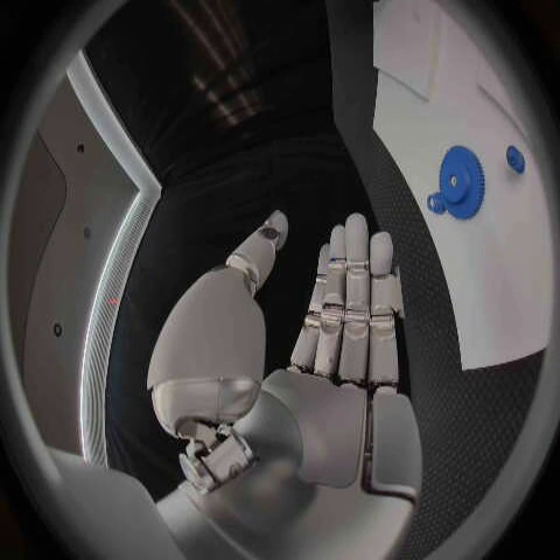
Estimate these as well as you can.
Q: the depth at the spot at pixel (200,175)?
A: 1.28 m from the camera.
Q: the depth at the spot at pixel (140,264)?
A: 1.20 m from the camera.
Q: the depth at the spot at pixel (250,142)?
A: 1.17 m from the camera.
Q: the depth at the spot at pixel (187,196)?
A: 1.24 m from the camera.
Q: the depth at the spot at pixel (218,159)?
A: 1.27 m from the camera.
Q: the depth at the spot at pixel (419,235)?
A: 0.18 m from the camera.
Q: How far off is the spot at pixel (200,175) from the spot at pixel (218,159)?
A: It comes to 0.22 m.
